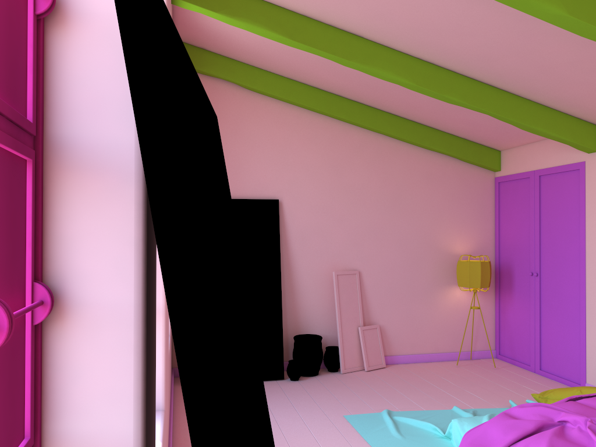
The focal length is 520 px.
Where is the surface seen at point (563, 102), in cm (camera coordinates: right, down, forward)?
(270, -129, 524)

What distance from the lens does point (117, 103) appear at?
107 centimetres

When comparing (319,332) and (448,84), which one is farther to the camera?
(319,332)

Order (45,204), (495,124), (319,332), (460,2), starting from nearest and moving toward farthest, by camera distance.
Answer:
1. (45,204)
2. (460,2)
3. (495,124)
4. (319,332)

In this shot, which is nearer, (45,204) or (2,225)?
(2,225)

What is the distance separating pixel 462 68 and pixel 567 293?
116 inches

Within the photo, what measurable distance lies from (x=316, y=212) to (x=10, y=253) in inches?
234

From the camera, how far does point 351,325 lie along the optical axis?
6683 millimetres

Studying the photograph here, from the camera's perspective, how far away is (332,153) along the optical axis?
684 centimetres

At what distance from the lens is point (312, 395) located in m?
5.62

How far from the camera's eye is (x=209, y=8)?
463 cm

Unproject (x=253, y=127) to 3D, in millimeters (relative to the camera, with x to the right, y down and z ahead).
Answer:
(-569, -1300, 6599)

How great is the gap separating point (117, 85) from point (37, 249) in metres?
0.37

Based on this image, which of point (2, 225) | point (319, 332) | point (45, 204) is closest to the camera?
point (2, 225)

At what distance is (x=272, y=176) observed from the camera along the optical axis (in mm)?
6648

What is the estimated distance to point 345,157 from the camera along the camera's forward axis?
6.87m

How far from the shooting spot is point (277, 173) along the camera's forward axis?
666 centimetres

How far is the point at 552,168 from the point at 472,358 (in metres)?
2.81

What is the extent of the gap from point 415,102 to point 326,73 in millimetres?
1142

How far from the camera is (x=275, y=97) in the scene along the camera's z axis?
21.7 ft

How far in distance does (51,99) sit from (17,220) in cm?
27

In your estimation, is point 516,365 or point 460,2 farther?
point 516,365

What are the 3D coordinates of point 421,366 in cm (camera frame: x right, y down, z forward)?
(164, 183, 685)
